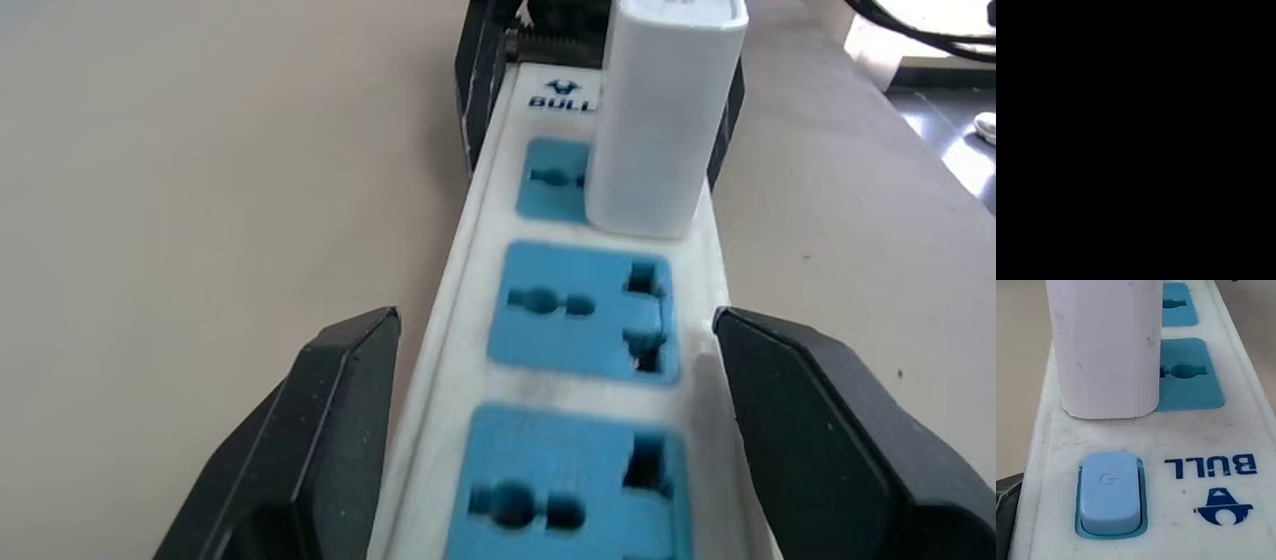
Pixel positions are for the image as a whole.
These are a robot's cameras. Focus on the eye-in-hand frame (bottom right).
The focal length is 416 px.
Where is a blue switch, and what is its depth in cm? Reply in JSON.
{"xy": [1107, 491], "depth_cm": 7.4}
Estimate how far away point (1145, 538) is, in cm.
7.0
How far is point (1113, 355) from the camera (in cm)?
8.4
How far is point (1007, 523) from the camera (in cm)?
7.4
